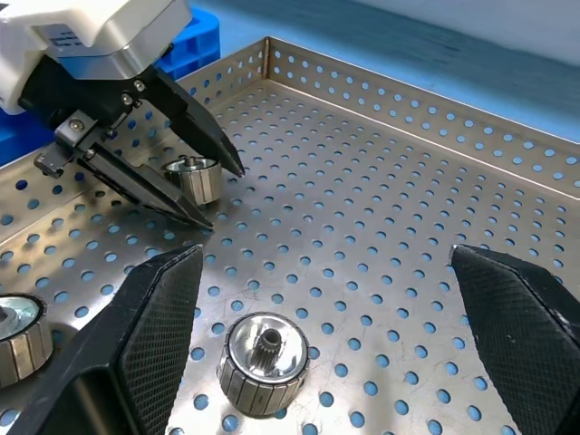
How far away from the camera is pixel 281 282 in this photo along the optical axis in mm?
195

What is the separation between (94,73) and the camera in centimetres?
14.0

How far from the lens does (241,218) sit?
222 mm

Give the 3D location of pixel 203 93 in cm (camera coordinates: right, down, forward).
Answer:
(-6.3, -9.8, 28.4)

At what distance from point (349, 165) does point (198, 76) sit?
5.22 inches

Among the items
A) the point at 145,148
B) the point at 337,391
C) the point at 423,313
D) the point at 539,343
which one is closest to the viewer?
the point at 539,343

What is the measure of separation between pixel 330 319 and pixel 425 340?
4.9 centimetres

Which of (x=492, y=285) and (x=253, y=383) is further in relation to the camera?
(x=253, y=383)

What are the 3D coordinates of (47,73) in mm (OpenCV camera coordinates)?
(-104, -63, 157)

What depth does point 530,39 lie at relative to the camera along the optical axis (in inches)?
16.80

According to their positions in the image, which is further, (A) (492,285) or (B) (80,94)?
(B) (80,94)

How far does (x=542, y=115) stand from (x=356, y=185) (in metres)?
0.23

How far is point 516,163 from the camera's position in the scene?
0.28 m

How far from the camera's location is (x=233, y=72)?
1.005ft

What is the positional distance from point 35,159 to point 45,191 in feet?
0.11

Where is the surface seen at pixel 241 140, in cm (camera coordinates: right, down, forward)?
(-3.2, -6.0, 27.7)

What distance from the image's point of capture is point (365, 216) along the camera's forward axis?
0.766ft

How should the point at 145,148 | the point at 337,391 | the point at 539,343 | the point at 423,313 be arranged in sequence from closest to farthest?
the point at 539,343
the point at 337,391
the point at 423,313
the point at 145,148

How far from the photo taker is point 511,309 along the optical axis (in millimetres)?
73

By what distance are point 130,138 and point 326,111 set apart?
0.17 metres

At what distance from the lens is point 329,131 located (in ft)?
0.97

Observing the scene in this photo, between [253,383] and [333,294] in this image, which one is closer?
[253,383]

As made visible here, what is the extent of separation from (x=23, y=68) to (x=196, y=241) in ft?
0.37
